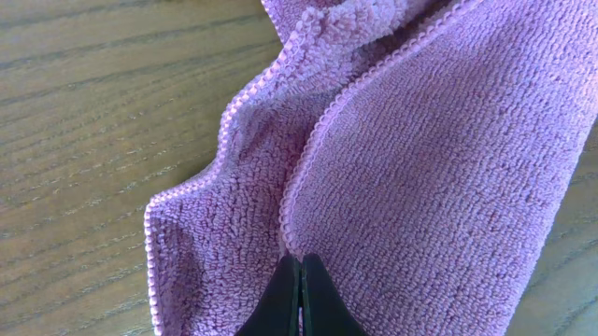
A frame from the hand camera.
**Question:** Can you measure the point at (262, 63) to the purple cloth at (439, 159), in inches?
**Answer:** 3.3 inches

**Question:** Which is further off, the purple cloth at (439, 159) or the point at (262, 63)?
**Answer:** the point at (262, 63)

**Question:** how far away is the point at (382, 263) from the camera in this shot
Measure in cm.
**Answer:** 10.3 centimetres

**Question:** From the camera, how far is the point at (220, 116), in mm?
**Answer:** 129 millimetres

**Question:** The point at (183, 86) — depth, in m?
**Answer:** 0.131 metres

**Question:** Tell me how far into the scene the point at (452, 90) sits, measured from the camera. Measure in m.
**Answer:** 0.108 metres

